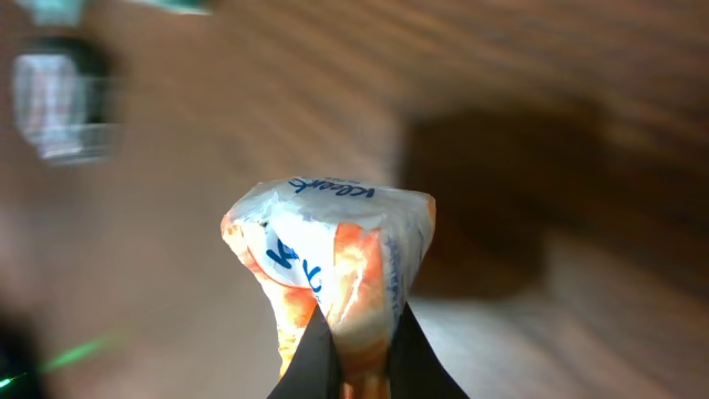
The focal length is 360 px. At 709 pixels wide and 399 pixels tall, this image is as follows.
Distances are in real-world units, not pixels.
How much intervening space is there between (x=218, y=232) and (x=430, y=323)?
117 millimetres

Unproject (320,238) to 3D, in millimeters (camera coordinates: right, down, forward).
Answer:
(-6, 8, 74)

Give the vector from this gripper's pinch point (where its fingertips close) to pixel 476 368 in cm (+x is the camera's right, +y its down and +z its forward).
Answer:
(4.5, 2.6, 3.2)

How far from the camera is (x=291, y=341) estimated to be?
102mm

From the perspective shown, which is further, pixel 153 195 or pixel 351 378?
pixel 153 195

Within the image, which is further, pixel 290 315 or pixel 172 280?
pixel 172 280

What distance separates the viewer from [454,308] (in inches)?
5.02

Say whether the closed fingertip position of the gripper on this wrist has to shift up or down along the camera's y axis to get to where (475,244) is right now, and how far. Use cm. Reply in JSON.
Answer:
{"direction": "up", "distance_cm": 1.9}

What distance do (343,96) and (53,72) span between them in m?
0.193

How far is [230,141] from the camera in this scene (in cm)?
17.4

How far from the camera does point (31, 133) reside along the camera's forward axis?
234 millimetres

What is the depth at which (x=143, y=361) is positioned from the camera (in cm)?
25.4

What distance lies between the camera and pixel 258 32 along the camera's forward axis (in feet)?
0.509

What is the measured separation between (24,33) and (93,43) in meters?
0.102

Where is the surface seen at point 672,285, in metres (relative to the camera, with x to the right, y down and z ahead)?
(0.086, 0.023, 0.095)

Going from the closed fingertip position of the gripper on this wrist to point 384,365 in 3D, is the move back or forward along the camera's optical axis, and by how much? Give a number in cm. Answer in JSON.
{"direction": "back", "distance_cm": 2.1}

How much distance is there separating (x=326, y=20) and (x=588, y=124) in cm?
9.7

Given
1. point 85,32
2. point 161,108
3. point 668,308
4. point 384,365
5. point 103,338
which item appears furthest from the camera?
point 103,338

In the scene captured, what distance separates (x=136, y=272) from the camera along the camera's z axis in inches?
9.45

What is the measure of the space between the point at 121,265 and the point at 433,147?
0.775ft

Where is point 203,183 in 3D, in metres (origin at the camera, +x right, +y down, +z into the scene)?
(-0.078, -0.008, 0.189)

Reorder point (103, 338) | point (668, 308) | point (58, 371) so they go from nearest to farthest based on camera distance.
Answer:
point (668, 308)
point (103, 338)
point (58, 371)

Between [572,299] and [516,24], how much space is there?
83 mm

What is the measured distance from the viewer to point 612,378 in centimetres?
10.5

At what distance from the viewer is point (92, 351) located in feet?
0.976

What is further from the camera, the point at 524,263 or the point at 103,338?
the point at 103,338

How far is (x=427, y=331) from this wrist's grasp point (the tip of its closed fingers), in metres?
0.051
